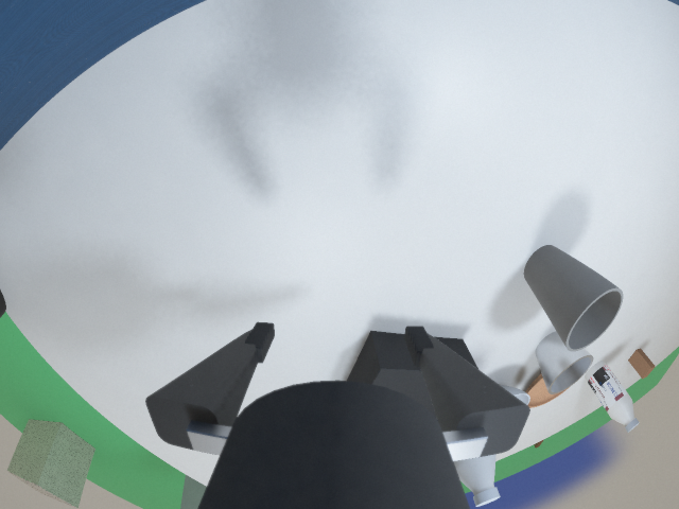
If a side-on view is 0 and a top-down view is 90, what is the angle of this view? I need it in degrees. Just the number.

59

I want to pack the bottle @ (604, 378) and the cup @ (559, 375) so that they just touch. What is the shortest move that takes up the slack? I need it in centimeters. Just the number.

20

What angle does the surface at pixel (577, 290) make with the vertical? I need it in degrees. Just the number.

6

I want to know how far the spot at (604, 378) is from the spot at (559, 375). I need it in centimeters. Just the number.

22

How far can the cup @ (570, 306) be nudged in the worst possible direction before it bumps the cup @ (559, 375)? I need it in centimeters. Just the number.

10

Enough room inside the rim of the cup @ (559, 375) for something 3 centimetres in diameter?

yep

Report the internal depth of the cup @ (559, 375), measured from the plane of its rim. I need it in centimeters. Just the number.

6

